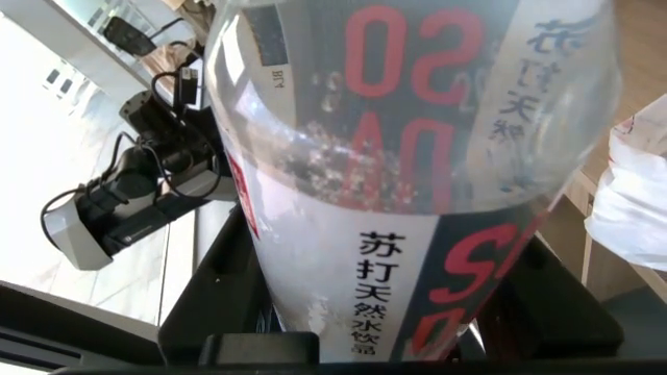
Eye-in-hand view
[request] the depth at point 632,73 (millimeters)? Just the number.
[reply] 527
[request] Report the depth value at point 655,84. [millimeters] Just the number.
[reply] 500
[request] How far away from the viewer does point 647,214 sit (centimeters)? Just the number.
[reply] 33.8
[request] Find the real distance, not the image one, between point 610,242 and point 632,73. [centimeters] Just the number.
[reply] 32.8
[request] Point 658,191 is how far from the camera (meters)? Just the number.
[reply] 0.331
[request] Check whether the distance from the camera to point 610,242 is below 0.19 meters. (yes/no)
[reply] no
